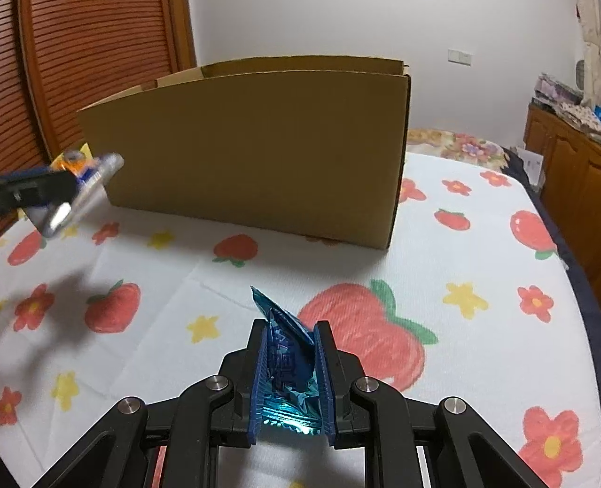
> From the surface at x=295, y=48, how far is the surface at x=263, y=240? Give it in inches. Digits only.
79.4
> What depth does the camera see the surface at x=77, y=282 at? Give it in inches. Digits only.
7.4
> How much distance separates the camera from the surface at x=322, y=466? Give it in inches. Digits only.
3.8
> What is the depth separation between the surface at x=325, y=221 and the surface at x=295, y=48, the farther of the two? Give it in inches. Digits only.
58.8
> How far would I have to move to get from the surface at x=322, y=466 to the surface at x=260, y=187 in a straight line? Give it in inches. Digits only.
7.0
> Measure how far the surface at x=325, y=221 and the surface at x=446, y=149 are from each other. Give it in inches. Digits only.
43.5
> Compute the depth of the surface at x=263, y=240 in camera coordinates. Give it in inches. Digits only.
8.7
